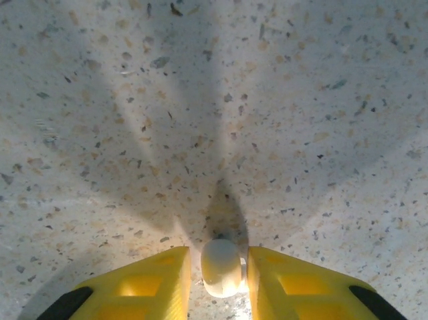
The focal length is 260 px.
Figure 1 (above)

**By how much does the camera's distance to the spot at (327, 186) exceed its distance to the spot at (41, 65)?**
1.3 in

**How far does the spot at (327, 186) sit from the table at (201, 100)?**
2.2 in

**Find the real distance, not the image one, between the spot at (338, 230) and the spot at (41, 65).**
4.6 in

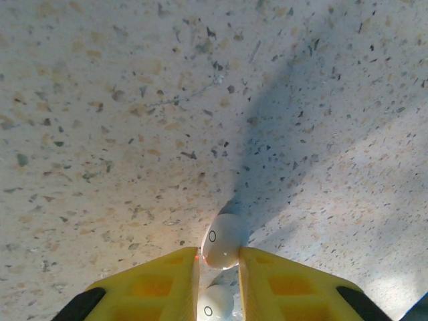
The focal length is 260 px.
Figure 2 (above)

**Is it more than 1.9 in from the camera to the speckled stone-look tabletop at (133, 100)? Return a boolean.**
true

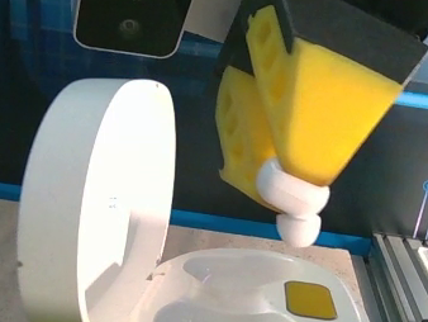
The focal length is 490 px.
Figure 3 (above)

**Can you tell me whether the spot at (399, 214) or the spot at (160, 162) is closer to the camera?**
the spot at (160, 162)

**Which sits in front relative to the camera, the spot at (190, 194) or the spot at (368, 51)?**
the spot at (368, 51)

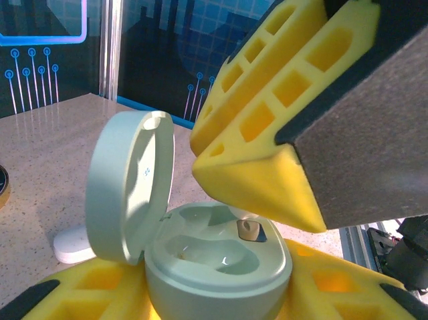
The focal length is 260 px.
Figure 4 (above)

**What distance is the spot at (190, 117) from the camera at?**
30.1 in

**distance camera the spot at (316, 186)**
2.3 in

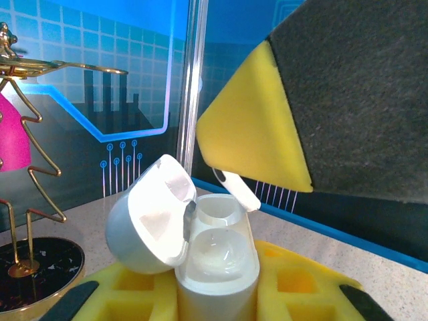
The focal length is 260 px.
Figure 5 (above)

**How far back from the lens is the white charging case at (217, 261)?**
2.5 in

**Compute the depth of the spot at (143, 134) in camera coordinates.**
27.4 in

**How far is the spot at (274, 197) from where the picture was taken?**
28.1 in

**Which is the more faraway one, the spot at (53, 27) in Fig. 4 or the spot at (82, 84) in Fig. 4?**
the spot at (82, 84) in Fig. 4

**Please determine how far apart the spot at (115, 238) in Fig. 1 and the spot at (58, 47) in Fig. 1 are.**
2.4 in

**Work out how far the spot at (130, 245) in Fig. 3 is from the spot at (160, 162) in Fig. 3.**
0.7 in

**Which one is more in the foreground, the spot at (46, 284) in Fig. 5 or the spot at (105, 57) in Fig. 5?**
the spot at (46, 284) in Fig. 5

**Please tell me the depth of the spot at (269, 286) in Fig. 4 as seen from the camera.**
2.3 in

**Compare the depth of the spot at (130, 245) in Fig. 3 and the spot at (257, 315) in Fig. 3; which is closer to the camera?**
the spot at (257, 315) in Fig. 3

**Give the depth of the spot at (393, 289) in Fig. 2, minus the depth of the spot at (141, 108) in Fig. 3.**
6.9 in

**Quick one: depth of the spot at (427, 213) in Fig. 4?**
2.7 in

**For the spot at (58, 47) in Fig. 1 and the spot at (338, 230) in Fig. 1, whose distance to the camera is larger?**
the spot at (338, 230) in Fig. 1

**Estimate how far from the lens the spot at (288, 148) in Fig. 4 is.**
2.1 in

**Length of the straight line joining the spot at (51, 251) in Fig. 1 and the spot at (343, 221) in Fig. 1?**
4.3 in

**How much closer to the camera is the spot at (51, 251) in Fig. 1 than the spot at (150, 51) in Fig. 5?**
22.1 in

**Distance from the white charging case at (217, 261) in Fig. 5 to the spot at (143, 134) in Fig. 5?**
26.3 in

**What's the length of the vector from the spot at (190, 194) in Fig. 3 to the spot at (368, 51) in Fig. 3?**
24.1 in

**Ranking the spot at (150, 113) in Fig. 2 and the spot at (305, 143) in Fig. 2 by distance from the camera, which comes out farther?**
the spot at (305, 143) in Fig. 2

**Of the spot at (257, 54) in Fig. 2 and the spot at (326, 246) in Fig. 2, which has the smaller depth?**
the spot at (257, 54) in Fig. 2

